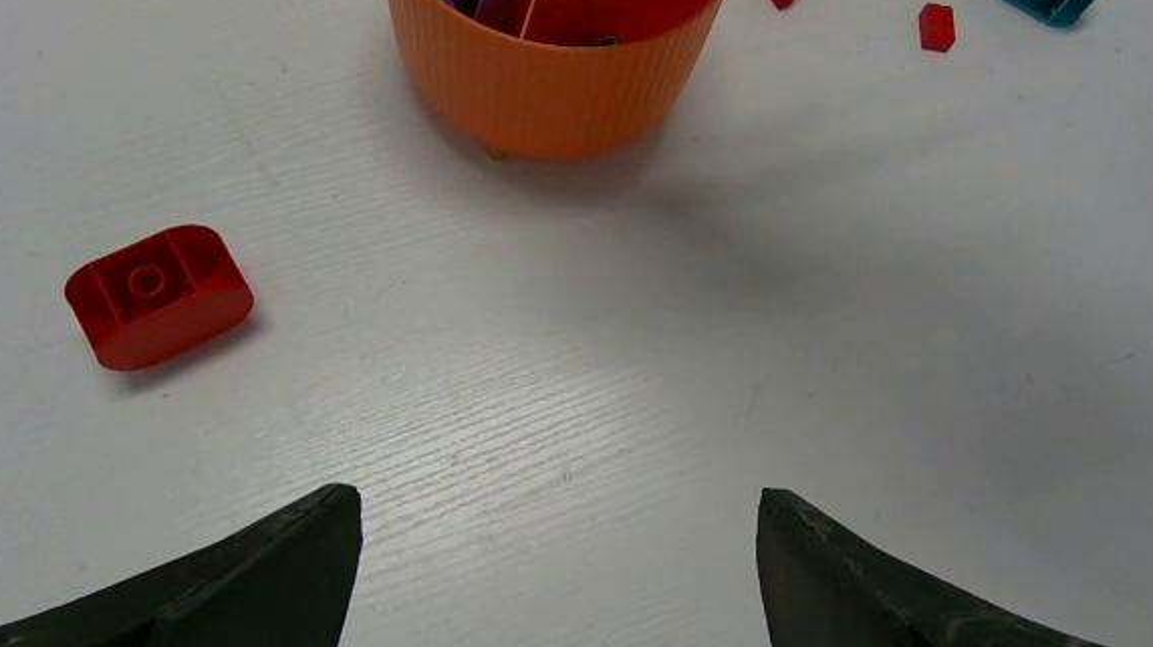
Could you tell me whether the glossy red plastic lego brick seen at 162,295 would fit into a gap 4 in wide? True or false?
true
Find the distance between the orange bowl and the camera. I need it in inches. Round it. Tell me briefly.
Roughly 12 in.
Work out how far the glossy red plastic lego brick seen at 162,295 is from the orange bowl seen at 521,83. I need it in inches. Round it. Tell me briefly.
Close to 6 in.
